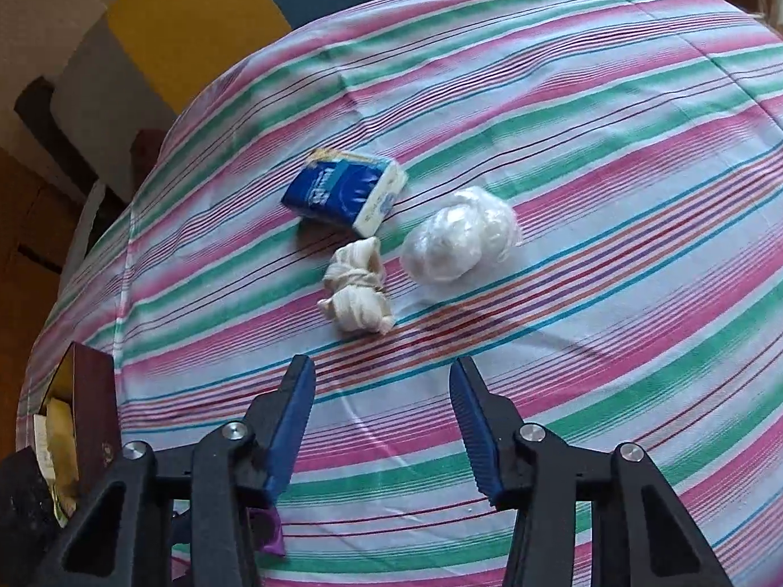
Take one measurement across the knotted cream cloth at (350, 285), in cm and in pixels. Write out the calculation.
Physical size ~ 4.8 cm
Endpoints: (343, 246), (359, 330)
Size in the image = sqrt((359 - 343)**2 + (330 - 246)**2) = 86 px
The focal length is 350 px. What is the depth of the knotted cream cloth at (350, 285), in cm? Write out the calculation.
Distance from the camera = focal length * physical size / size in the image = 350 * 4.8 / 86 = 19.5 cm
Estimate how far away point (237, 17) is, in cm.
60.7
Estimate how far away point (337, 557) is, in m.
0.142
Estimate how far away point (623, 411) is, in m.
0.123
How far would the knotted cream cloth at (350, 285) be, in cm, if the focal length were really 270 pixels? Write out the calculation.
Distance from the camera = focal length * physical size / size in the image = 270 * 4.8 / 86 = 15.1 cm
